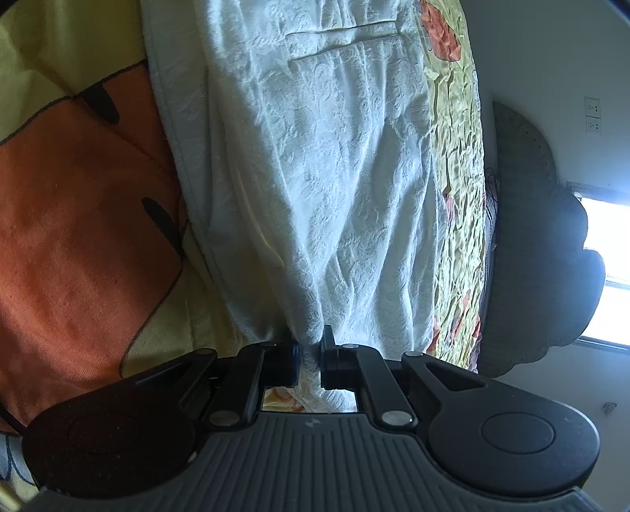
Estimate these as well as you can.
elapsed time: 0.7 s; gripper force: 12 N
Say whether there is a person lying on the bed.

No, nobody is lying on the bed.

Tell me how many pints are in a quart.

Two pints

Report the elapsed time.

The elapsed time is 0.7 s.

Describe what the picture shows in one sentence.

A black two-fingered gripper is holding or touching a white textured cloth on a bed with colourful patterned bedding, with a grey scalloped headboard and a bright window at the right.

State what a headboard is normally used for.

Supporting your back or head in bed

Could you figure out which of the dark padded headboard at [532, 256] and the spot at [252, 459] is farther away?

the dark padded headboard at [532, 256]

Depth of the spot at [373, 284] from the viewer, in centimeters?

about 19.4 centimetres

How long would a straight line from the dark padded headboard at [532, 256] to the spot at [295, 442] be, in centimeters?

about 170.4 centimetres

